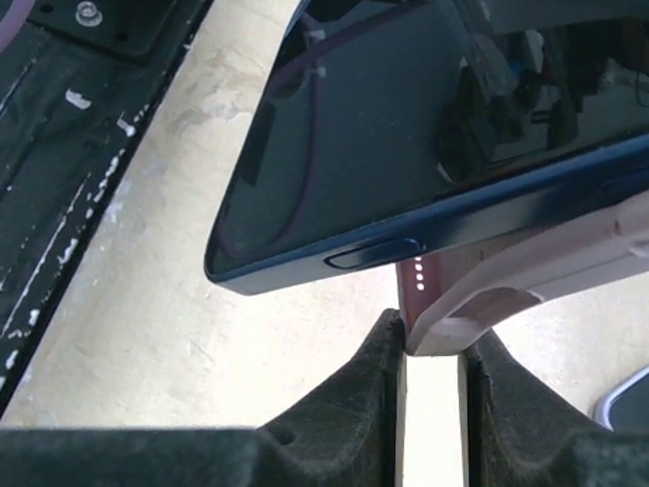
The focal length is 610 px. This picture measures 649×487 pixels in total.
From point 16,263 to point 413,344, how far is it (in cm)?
26.2

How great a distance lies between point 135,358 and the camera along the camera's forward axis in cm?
31.4

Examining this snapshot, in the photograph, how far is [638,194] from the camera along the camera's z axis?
0.06 m

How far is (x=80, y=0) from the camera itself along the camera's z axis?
37.5 centimetres

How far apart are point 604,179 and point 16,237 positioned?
0.32m

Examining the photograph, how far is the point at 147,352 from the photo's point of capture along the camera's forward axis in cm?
31.6

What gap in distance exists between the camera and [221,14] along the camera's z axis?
398 mm

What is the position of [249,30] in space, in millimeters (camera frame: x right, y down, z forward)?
(-44, -132, 396)

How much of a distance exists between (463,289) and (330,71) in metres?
0.04

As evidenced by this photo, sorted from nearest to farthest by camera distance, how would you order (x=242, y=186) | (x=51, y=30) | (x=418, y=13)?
(x=418, y=13)
(x=242, y=186)
(x=51, y=30)

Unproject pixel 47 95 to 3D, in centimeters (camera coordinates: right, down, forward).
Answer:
(-14.3, -7.8, 35.7)

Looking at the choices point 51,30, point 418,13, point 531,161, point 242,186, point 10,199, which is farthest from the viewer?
point 51,30

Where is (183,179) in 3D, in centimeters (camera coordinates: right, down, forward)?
(-7.4, -3.5, 35.3)

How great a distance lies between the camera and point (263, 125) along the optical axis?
0.372ft

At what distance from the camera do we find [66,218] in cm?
33.4

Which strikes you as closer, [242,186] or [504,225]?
[504,225]

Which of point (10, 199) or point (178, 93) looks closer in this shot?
point (10, 199)

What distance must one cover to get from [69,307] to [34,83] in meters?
0.12

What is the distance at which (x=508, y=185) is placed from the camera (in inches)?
2.72

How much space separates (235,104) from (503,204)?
1.053 feet

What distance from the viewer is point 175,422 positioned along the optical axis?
30.5cm

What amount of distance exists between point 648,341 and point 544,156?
339 millimetres

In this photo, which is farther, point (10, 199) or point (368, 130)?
point (10, 199)
